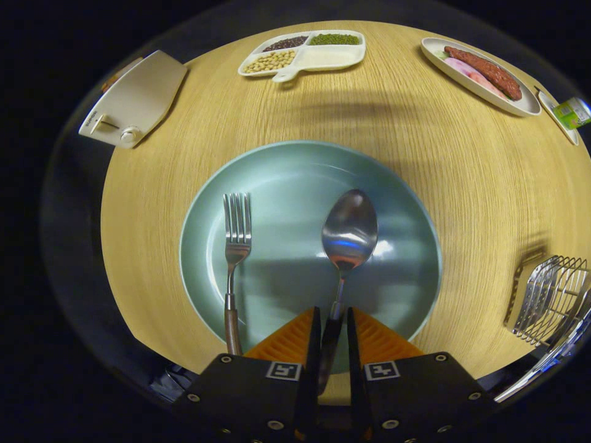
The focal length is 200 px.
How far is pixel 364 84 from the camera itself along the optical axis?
162 mm

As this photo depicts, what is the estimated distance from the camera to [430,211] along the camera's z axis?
0.141m

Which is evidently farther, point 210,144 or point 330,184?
point 210,144

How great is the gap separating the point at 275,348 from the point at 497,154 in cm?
27.5

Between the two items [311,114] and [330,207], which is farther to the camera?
[311,114]

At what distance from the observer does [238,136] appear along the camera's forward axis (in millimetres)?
196

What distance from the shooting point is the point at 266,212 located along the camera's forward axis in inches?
6.65

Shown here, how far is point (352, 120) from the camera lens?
16.4 cm

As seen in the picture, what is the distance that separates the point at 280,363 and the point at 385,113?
0.231 meters

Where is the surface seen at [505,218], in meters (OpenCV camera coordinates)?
(0.201, -0.007, 0.115)

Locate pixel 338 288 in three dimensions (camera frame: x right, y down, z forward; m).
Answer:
(0.033, 0.062, 0.152)

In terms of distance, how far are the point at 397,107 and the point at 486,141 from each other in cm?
10.6

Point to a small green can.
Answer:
[574,112]

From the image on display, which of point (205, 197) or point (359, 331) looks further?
point (205, 197)

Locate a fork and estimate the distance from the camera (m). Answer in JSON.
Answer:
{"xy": [237, 246], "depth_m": 0.172}

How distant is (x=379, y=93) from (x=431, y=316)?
0.264 m

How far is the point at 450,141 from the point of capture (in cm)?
13.6

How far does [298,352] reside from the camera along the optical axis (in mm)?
83

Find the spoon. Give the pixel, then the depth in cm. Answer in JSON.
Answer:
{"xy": [348, 229], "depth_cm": 13.9}

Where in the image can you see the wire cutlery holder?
(554, 299)

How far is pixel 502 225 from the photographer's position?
0.116 m

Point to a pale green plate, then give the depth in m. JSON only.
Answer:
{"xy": [279, 178], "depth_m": 0.163}
